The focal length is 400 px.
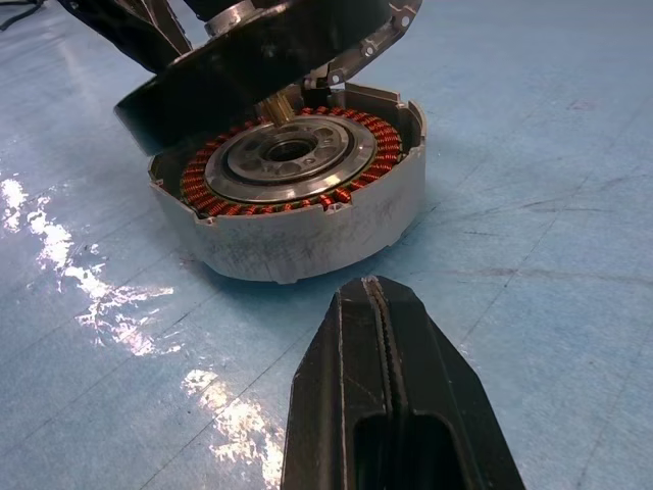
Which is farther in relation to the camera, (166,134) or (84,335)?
(84,335)

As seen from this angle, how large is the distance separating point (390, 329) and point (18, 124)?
348 mm

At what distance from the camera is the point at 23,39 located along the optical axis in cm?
55.1

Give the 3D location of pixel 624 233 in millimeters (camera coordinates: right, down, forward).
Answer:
(100, -4, 131)

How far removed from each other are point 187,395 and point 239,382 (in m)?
0.015

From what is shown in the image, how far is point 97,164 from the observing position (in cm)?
22.9

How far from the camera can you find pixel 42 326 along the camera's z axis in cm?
14.1

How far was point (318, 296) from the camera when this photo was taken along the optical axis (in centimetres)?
13.3

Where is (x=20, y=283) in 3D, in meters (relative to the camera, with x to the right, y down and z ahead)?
(-0.121, 0.016, 0.160)

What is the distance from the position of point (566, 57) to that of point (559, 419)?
222mm

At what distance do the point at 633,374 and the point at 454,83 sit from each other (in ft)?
0.609

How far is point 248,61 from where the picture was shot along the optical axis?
0.305 ft

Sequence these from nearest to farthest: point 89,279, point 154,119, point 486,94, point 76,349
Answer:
1. point 154,119
2. point 76,349
3. point 89,279
4. point 486,94

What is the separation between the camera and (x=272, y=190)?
0.440 ft

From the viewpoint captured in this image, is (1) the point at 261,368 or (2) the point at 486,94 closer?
(1) the point at 261,368

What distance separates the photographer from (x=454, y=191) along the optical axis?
6.37 inches

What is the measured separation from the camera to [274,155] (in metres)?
0.155

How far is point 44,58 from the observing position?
0.447 metres

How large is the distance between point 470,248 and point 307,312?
6.0 cm

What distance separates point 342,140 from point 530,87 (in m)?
0.133

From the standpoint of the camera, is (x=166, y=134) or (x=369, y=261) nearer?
(x=166, y=134)

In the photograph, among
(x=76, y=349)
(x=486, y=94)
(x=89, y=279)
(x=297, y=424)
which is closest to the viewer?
(x=297, y=424)

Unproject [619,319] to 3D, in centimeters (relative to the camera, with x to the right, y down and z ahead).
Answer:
(8.2, 2.1, 11.0)
